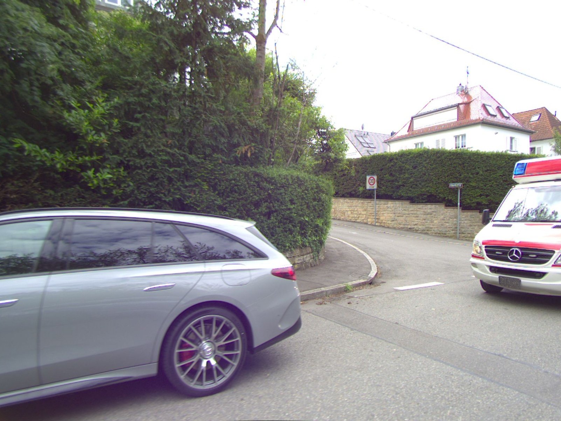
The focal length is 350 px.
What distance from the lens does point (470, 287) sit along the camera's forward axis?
7.33 metres

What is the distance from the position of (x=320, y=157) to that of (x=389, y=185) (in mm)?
12351

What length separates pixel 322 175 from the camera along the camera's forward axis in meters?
10.2

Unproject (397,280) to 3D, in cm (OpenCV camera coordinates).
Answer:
(273, 159, 816)

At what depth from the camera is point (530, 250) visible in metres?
5.94

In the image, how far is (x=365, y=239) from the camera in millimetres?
15025

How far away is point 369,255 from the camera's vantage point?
11.1m

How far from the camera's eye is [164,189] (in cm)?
618

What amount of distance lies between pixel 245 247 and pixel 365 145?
51.3 m

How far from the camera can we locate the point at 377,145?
53.6 meters

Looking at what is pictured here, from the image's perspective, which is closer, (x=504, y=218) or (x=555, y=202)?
(x=504, y=218)

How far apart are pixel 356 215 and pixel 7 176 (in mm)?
20712

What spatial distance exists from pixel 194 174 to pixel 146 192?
2.96 ft

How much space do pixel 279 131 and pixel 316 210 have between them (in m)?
2.33

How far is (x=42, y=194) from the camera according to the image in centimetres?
604

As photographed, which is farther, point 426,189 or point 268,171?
point 426,189

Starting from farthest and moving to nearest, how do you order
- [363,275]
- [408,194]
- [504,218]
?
[408,194]
[363,275]
[504,218]

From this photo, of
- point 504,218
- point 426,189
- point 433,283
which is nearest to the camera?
point 504,218

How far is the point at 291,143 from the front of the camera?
9675 mm

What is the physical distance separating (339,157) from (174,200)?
5753 mm

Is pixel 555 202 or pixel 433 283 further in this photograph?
pixel 555 202

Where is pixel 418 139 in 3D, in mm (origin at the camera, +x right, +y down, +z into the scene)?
(13977, -6936, 35517)

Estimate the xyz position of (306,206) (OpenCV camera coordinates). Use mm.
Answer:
(671, -91, 8825)
